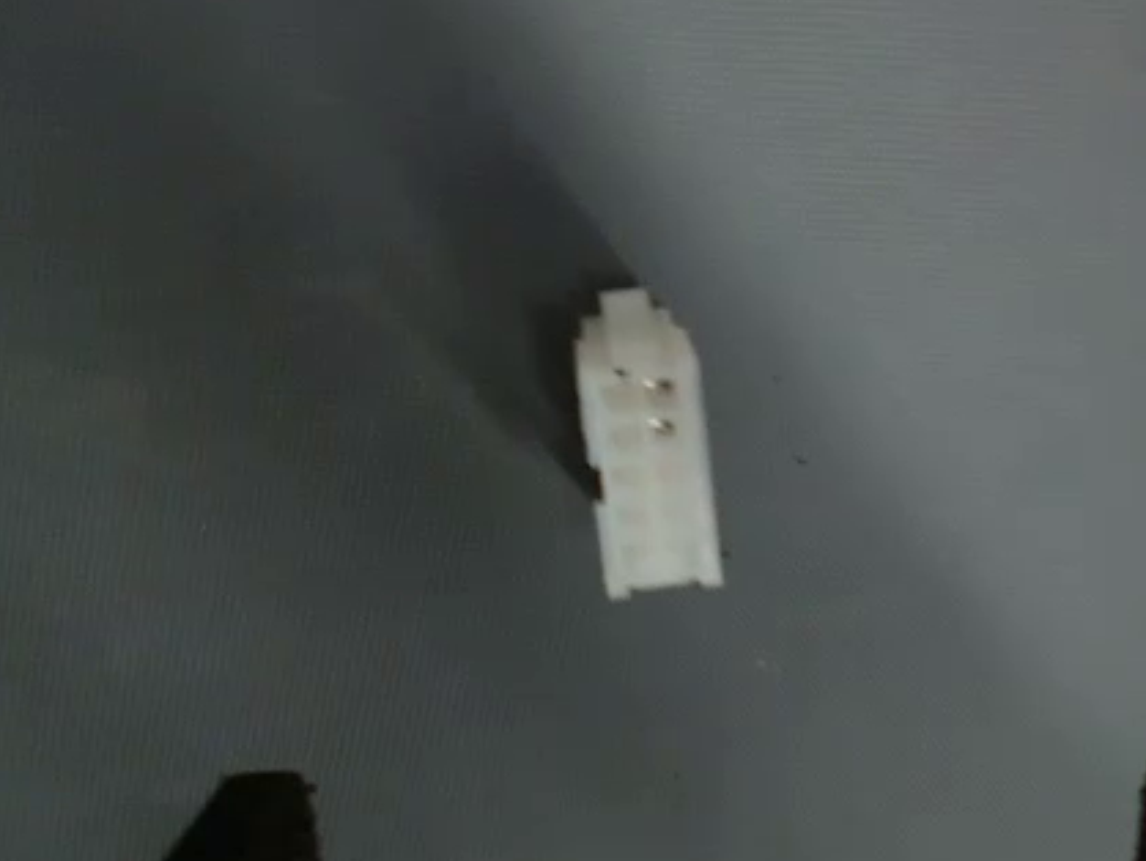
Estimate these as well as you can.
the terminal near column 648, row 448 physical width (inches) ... 0.5
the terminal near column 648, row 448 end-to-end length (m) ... 0.033
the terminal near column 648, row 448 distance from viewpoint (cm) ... 16.8
